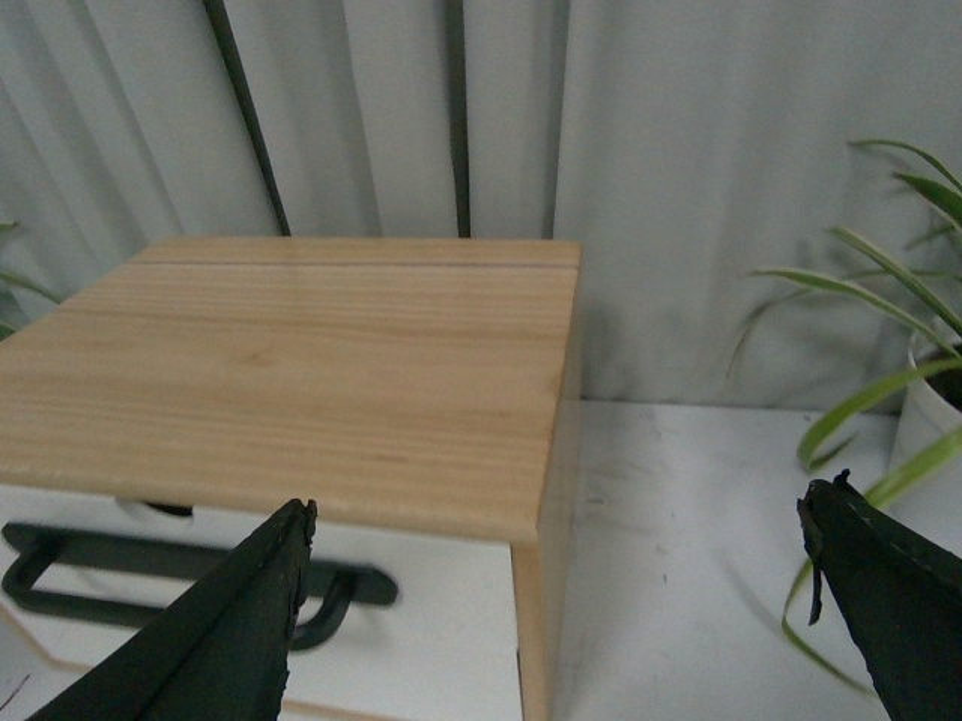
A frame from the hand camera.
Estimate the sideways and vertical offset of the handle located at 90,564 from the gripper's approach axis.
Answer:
left by 20.0 centimetres and down by 15.9 centimetres
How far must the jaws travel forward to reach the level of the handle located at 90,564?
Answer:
12.7 centimetres
